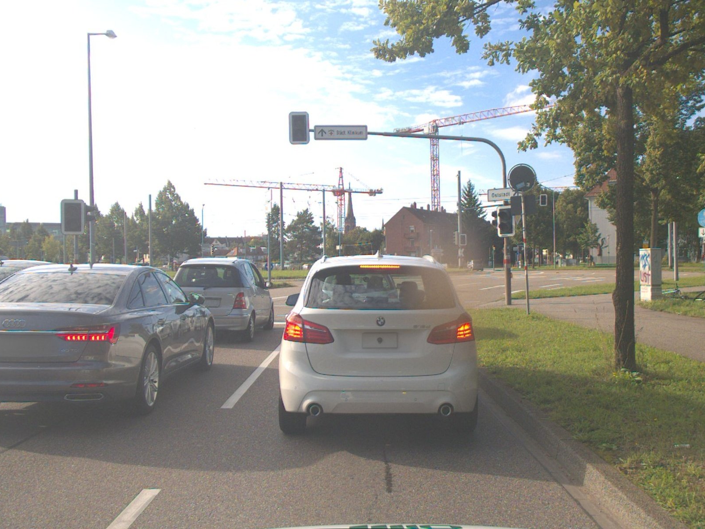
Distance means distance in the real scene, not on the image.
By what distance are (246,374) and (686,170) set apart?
2576cm

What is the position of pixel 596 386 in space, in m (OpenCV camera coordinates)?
(2.59, 1.23, 7.50)

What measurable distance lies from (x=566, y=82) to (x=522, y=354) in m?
3.59

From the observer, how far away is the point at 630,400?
6.89m

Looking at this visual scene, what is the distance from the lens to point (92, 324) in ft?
21.0

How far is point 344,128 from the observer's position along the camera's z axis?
23456 millimetres

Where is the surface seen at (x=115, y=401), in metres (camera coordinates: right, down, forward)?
(-2.08, 1.14, 6.28)

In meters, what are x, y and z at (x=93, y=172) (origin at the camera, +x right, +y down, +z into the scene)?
(-9.70, -3.30, 26.88)

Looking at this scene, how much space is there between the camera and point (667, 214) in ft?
112

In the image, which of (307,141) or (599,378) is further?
(307,141)

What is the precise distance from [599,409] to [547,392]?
0.86 m

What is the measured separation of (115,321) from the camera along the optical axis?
6.70 m

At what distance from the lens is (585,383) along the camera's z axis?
778cm

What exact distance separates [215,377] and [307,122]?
14711 mm

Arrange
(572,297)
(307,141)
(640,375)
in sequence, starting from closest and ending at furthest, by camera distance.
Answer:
(640,375) < (307,141) < (572,297)

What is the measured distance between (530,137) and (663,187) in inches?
1003

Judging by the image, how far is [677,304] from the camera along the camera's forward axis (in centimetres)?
1765

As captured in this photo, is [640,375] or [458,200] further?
[458,200]

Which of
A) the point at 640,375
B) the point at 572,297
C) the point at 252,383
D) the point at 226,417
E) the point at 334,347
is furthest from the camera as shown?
the point at 572,297

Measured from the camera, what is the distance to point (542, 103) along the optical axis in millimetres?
10009

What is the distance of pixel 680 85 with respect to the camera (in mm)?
9381

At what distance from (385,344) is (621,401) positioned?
8.34 ft
